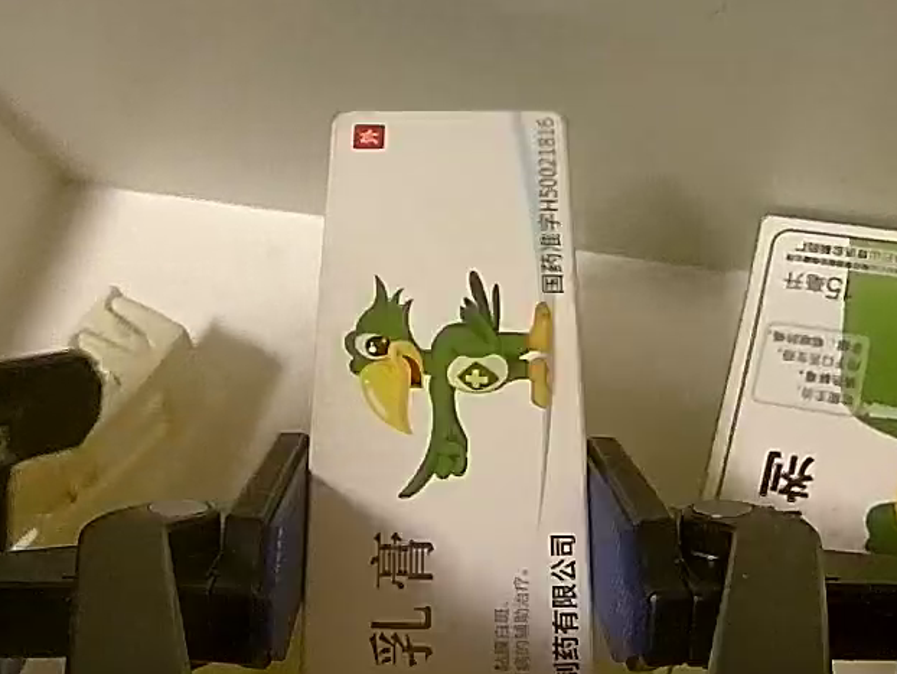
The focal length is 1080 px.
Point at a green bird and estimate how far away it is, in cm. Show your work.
Pixel: (467, 354)
Endpoints: (365, 398), (552, 325)
Size in pixels = √((552 − 365)² + (398 − 325)²) = 201 px
Real size ≈ 2.6 cm
Depth = focal length × real size ÷ size in pixels = 1080 × 2.6 ÷ 201 = 14.0 cm
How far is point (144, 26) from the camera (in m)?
0.224
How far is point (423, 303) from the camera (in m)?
0.143
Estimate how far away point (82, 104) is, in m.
0.271
